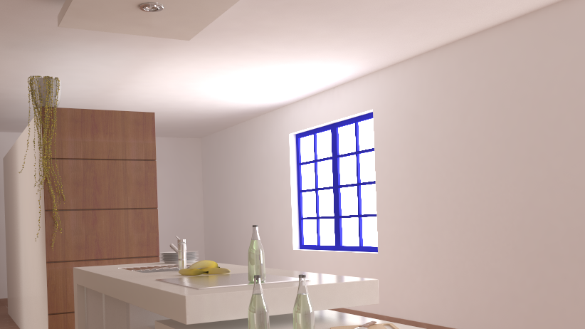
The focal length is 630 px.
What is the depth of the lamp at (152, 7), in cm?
377.7
